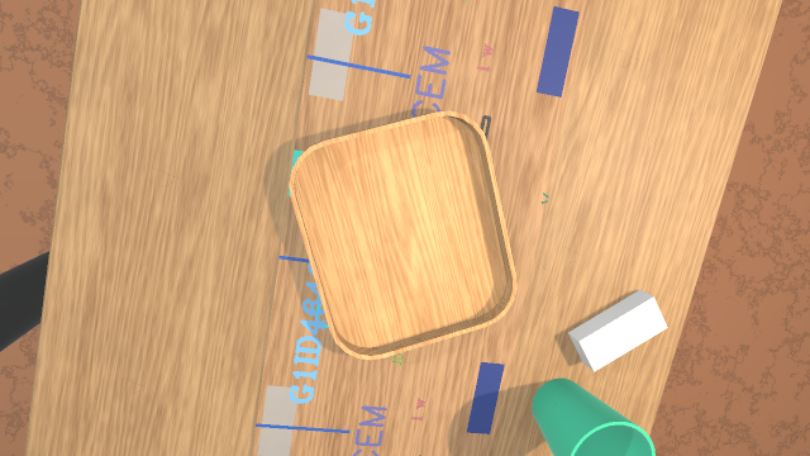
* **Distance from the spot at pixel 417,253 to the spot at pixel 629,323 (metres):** 0.215 metres
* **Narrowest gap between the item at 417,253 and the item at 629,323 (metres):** 0.079 metres
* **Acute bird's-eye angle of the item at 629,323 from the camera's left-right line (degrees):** 29 deg
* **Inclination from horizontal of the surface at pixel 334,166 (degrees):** 0 deg
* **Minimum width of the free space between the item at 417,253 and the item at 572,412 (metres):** 0.094 metres
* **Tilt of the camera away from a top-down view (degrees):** 14 deg
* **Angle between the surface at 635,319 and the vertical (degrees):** 90 deg
